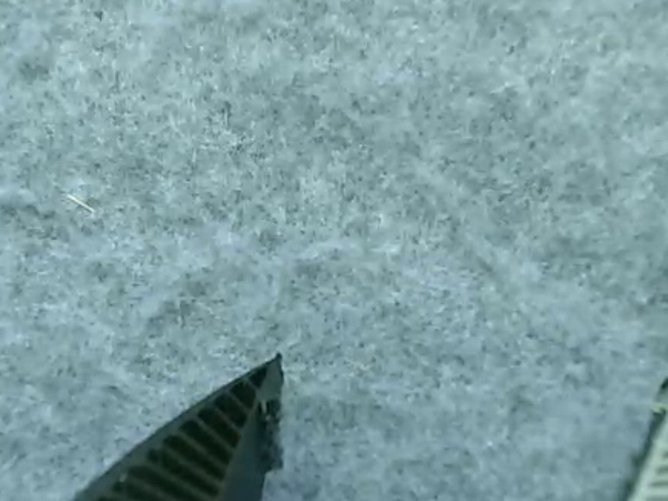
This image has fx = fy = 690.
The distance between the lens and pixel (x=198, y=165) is 0.139 meters.
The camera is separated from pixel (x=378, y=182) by 0.136 meters.
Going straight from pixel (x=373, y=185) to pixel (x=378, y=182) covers 0.001 meters.
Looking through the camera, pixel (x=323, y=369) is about 0.134 meters away.
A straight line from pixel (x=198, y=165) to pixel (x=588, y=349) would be 0.083 meters long.
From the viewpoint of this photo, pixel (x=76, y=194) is 0.140 meters away.
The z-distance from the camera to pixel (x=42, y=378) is 0.137 meters.
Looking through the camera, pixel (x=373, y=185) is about 0.136 meters away.
